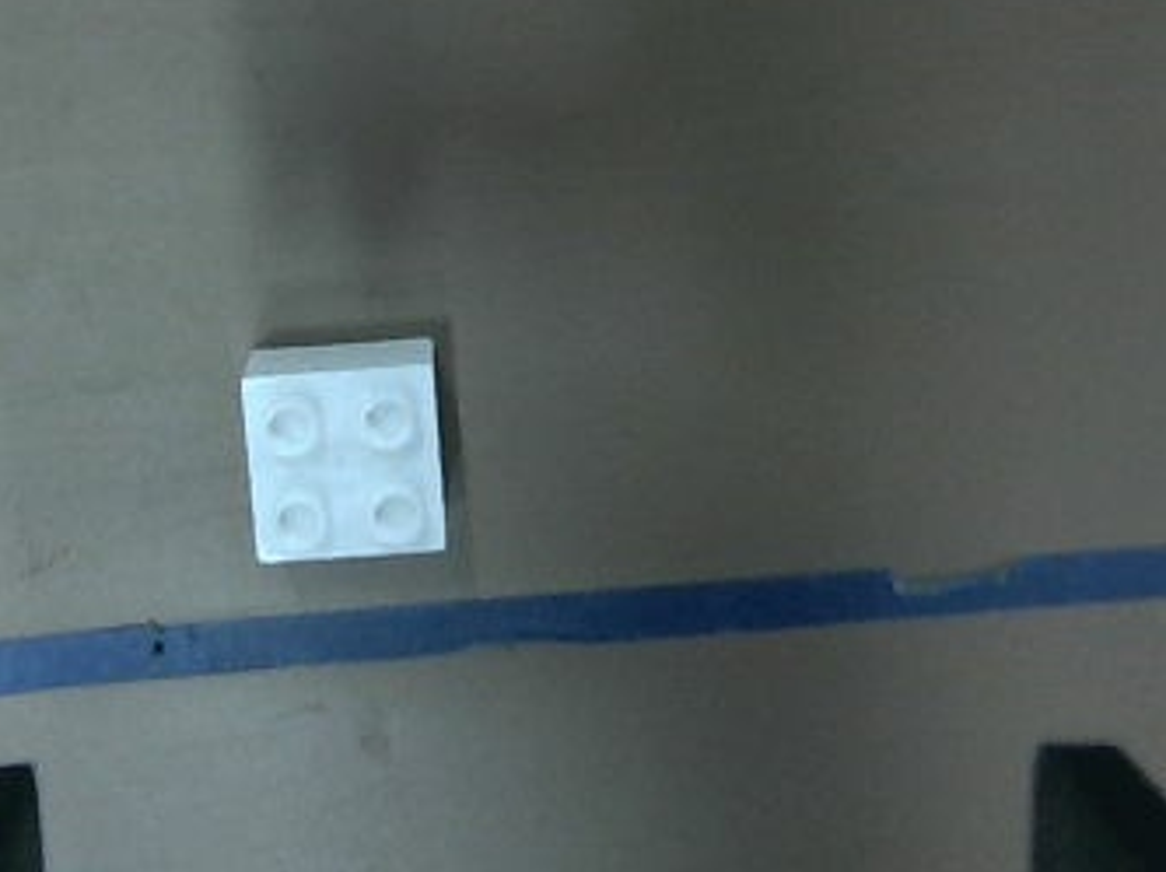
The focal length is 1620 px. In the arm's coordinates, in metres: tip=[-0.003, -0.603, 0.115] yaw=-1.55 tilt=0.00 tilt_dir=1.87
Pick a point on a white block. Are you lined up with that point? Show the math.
White block: at (344, 439)
Spot straight below the gripper: (476, 454)
Offset right in the image ≈ -0.023 m
Offset up in the image ≈ 0.007 m
Image right, in the arm's axes = (cos(yaw), sin(yaw)) = (cos(-1.55), sin(-1.55)) = (0.021, -1.000)
Image up, in the arm's axes = (-sin(yaw), cos(yaw)) = (1.000, 0.021)
Move = offset right · image right + offset up · image up = -0.023 · (0.021, -1.000) + 0.007 · (1.000, 0.021) = (0.007, 0.023) m
New position = tip + move = (-0.003, -0.603) + (0.007, 0.023) = (0.004, -0.580) m
Distance to move = √(0.007² + 0.023²) = 0.024 m
Lined up (within 0.02 m)? 0.024 ≥ 0.02, so no
